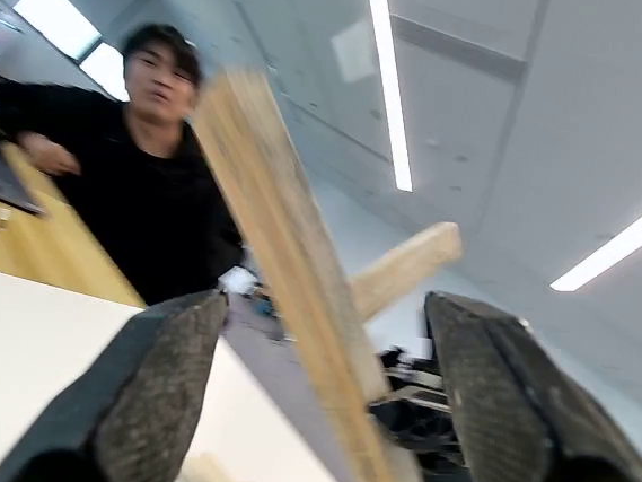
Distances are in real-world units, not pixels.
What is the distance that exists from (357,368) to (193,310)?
4.35 inches

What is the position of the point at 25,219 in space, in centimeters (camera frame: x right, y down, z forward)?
(-50.5, -3.6, 58.4)

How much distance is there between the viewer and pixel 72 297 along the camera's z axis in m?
0.466

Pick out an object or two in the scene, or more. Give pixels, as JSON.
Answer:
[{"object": "held leg", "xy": [287, 309]}]

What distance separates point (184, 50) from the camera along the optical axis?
35.31 inches

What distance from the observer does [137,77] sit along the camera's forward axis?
880 millimetres

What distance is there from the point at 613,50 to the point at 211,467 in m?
2.108

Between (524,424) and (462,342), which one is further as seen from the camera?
(462,342)

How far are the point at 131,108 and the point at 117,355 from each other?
3.402 feet

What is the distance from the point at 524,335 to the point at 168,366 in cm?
6.9

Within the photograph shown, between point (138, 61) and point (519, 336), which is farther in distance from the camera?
point (138, 61)

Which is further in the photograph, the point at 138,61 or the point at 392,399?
the point at 138,61

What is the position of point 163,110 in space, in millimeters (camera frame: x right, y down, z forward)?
(-404, -332, 900)

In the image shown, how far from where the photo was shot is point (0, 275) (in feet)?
1.281

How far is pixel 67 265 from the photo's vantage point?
0.555 metres

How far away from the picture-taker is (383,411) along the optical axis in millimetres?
161

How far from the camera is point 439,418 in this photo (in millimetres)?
160

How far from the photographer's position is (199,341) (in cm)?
8.0
